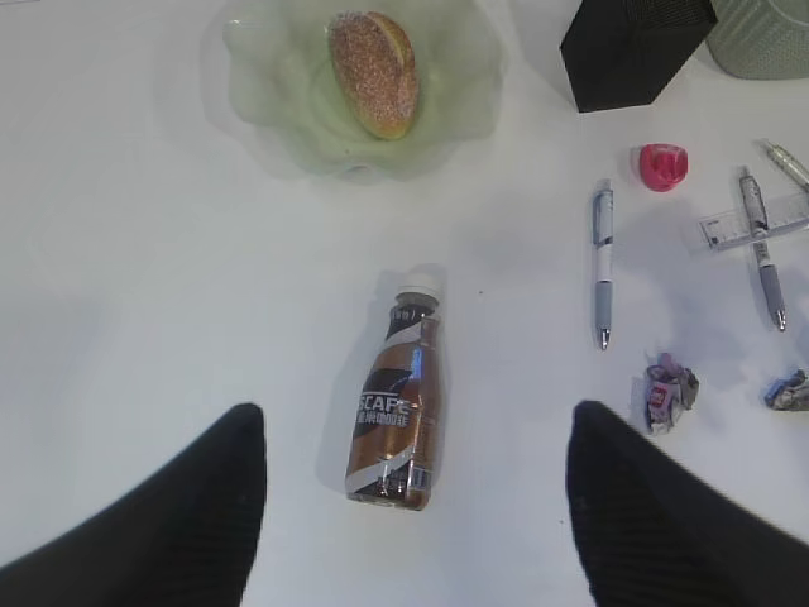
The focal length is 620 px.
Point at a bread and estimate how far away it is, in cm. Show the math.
Location: (372, 51)
Opposite edges: (339, 83), (415, 64)
Size in the image = √((415 - 339)² + (83 - 64)²) = 78 px
True size ≈ 6.2 cm
Distance = focal length × true size / size in the image = 620 × 6.2 / 78 = 49.3 cm
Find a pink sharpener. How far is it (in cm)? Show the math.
Location: (664, 163)
Opposite edges: (664, 144), (664, 191)
Size in the image = 191 - 144 = 47 px
True size ≈ 4.0 cm
Distance = focal length × true size / size in the image = 620 × 4.0 / 47 = 52.8 cm
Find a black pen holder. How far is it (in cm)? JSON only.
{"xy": [625, 47], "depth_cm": 47.7}
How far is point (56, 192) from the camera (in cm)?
49.0
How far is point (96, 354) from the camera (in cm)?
45.7
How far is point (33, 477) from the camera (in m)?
0.43
